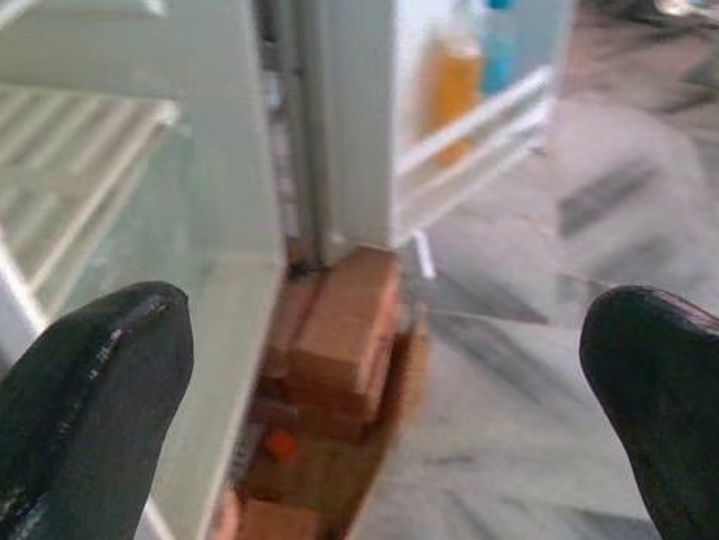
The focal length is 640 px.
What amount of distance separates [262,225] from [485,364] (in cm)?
43.1

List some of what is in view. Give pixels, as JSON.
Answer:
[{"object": "wire shelf", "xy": [38, 170]}]

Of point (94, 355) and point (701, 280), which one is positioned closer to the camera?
point (94, 355)

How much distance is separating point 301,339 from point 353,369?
0.071 metres

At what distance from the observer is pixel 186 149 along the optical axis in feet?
2.167

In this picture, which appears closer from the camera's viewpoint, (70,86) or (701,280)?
(70,86)

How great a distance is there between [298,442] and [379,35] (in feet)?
1.760

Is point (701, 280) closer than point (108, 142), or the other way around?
point (108, 142)

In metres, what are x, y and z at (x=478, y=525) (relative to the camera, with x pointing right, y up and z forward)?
(0.151, -0.326, 0.807)

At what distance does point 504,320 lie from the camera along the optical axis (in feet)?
3.385

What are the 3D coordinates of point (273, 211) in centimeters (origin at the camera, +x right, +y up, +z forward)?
(-9.8, 6.6, 72.4)

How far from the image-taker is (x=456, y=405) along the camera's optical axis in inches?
36.39

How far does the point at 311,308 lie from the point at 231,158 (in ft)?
0.728

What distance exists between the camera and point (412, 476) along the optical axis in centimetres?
84.9

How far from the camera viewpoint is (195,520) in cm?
54.6

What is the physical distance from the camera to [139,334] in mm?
80

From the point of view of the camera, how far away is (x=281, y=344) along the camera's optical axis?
2.500 feet

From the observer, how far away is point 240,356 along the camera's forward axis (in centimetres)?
67.5
